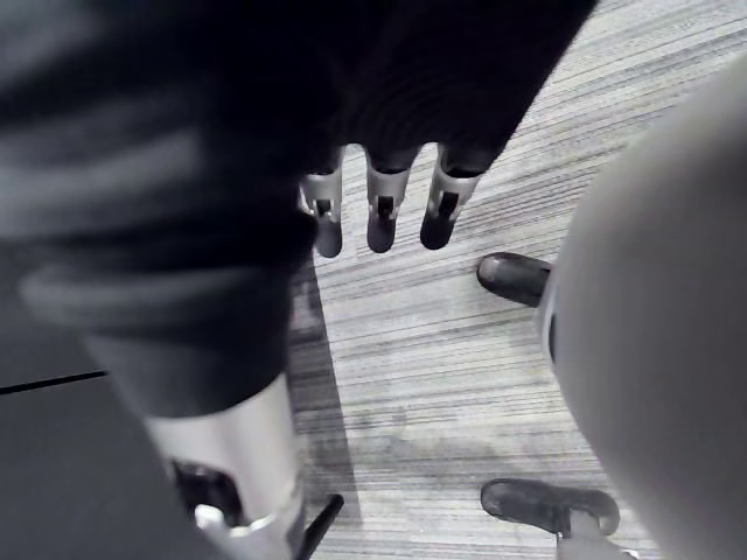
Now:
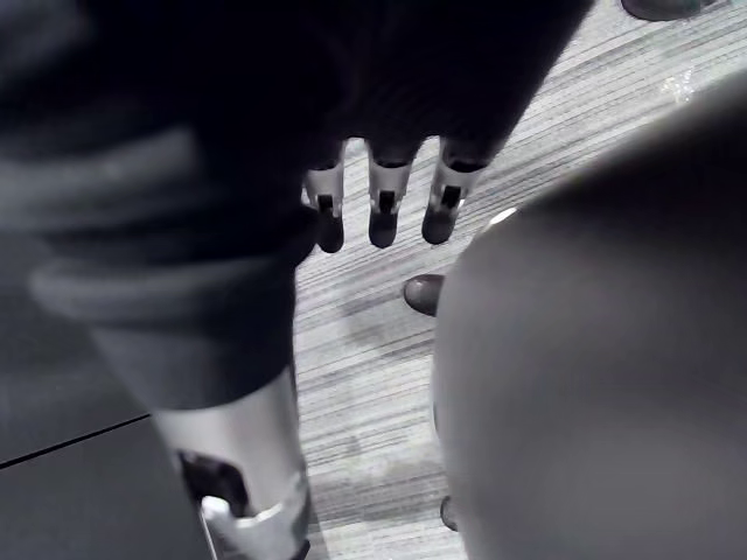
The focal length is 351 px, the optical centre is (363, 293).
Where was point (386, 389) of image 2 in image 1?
[441, 365]
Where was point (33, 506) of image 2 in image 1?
[114, 422]
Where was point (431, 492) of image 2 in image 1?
[473, 474]
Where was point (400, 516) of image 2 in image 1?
[438, 491]
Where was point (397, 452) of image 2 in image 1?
[444, 429]
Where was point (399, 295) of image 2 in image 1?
[469, 272]
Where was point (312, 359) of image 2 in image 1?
[368, 326]
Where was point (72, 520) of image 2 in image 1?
[147, 440]
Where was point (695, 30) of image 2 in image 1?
out of view
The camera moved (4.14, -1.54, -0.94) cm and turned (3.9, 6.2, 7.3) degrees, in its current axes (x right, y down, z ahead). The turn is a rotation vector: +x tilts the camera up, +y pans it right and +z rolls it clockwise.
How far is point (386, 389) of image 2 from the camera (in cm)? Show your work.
In image 1: (441, 365)
Lens distortion: small
Without the rotation = (441, 365) rotated by (-3.9, -6.2, -7.3) degrees = (413, 380)
Parallax in x = 413 - 386 = 27 px
Pixels from centre = 413 - 363 = 50 px
Depth = (focal length × move right - pixels from centre × move ahead) / parallax = (351 × 4.14 - 50 × (-0.94)) / 27 = (1453.14 - (-47)) / 27 = 1500.14 / 27 = 55.6 cm
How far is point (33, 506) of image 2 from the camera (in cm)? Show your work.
In image 1: (114, 422)
Lens distortion: too large to triangulate
Depth ≈ 29.0 cm
